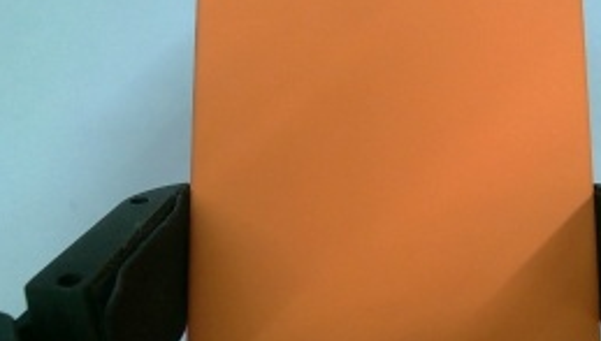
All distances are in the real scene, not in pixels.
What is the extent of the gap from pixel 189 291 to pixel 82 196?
0.419 feet

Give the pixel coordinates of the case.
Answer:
(388,168)

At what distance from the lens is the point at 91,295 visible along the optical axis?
6.3 cm

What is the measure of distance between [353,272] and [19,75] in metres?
0.179

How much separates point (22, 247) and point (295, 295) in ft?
0.495

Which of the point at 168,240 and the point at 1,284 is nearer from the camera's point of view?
the point at 168,240

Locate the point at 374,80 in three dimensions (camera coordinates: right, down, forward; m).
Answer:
(0.013, -0.015, 0.086)

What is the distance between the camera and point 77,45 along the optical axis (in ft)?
0.686

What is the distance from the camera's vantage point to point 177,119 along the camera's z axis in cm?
19.9

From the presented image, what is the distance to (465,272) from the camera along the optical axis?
79mm

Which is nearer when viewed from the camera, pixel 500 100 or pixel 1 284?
pixel 500 100

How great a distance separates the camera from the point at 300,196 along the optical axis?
0.084m

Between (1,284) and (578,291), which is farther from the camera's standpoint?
(1,284)

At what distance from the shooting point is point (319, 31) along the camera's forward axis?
89 mm

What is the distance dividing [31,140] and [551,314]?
19.1cm

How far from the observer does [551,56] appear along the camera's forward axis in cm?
8.5

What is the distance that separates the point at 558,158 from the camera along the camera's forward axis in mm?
81

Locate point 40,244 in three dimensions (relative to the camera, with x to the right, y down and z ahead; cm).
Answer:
(-9.4, 2.8, 19.3)
